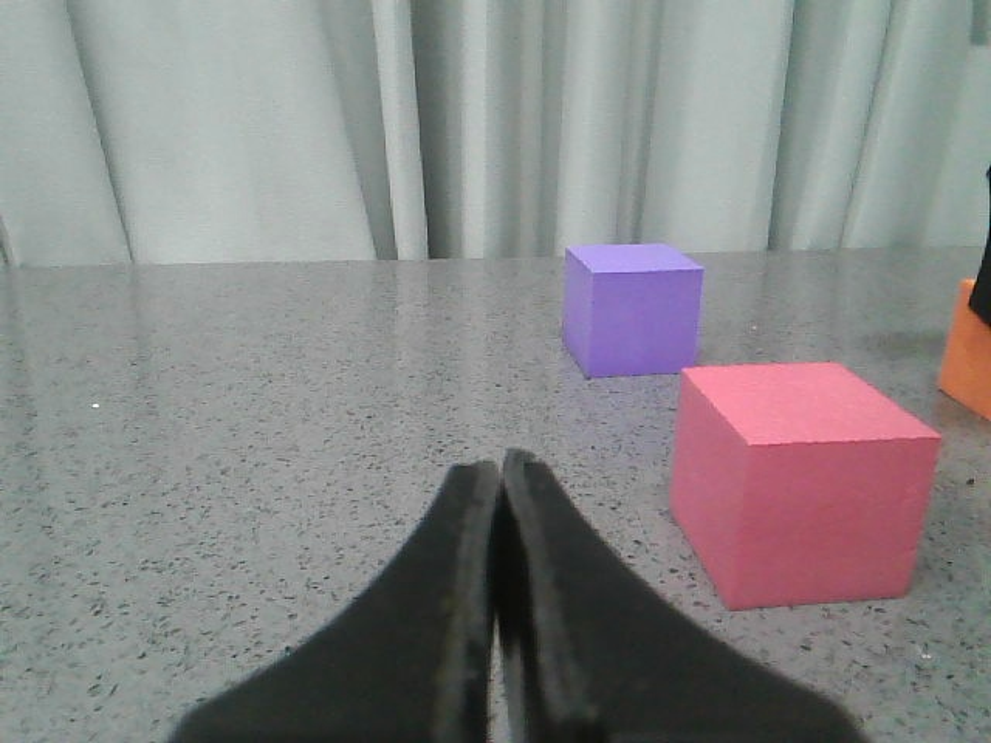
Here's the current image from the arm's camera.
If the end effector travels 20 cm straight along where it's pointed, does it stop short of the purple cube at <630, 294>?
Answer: Yes
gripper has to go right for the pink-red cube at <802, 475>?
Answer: Yes
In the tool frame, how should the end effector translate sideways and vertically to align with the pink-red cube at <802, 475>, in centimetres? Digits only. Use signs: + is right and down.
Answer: 9.4, 4.8
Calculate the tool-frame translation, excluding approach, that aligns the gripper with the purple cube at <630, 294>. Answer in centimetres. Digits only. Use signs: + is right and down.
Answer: 7.6, 4.7
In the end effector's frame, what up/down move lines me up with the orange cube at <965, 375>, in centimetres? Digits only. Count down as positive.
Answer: 8.1
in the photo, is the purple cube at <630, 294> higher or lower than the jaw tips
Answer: Higher
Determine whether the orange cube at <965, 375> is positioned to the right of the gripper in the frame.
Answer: Yes
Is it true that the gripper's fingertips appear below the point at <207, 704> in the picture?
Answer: No
